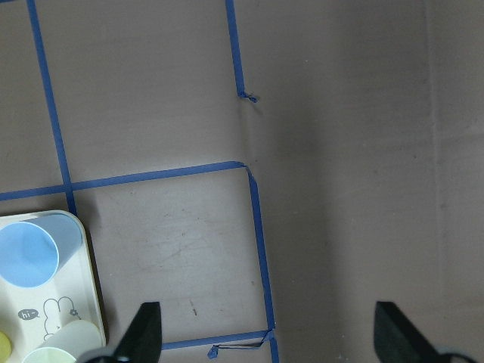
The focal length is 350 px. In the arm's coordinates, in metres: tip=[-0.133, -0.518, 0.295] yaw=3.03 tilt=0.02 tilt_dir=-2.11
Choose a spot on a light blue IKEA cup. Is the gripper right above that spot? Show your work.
Light blue IKEA cup: pixel (38, 246)
Spot straight below the gripper: (252, 205)
Gap right in the image ≈ -0.280 m
Gap up in the image ≈ -0.045 m
Image right, in the arm's axes = (cos(yaw), sin(yaw)) = (cos(3.03), sin(3.03)) = (-0.994, 0.111)
Image up, in the arm's axes = (-sin(yaw), cos(yaw)) = (-0.111, -0.994)
Move = gap right · image right + gap up · image up = -0.280 · (-0.994, 0.111) + (-0.045) · (-0.111, -0.994) = (0.283, 0.014) m
New position = tip + move = (-0.133, -0.518) + (0.283, 0.014) = (0.150, -0.504) m
Length of the move = √(0.283² + 0.014²) = 0.283 m
Lined up (within 0.02 m)? 0.283 ≥ 0.02, so no
